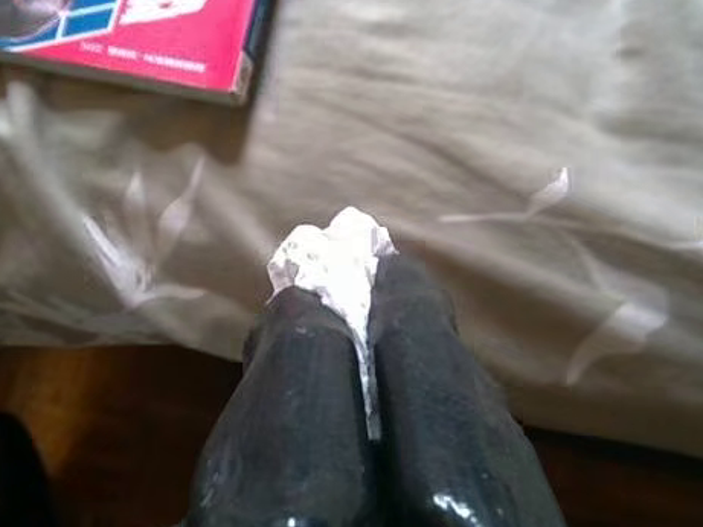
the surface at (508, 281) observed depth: 0.264 m
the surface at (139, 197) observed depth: 0.264 m
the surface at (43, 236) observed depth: 0.274 m
